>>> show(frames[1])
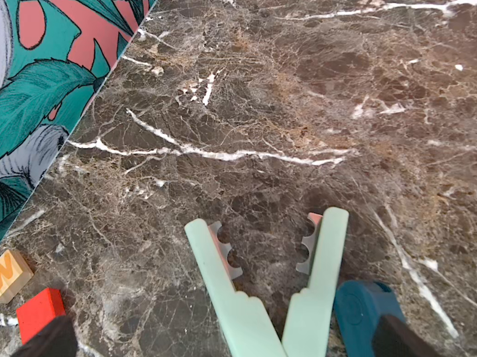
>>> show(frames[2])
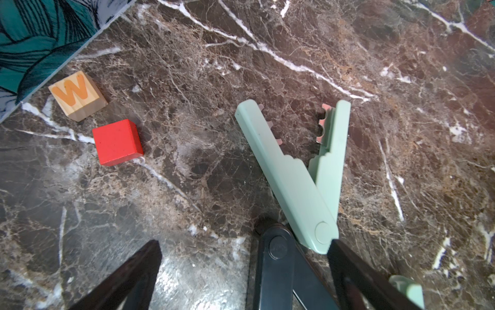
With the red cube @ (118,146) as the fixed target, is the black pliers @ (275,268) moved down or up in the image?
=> up
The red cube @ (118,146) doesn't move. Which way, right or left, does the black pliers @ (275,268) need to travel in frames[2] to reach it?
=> left
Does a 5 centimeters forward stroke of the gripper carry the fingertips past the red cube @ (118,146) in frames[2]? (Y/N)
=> N
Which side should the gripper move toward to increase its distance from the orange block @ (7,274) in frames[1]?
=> right
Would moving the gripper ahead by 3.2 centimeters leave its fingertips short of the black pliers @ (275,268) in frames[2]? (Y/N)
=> N
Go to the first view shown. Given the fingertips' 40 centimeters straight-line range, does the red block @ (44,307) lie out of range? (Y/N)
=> N
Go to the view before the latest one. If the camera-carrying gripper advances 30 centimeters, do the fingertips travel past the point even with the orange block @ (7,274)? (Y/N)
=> Y
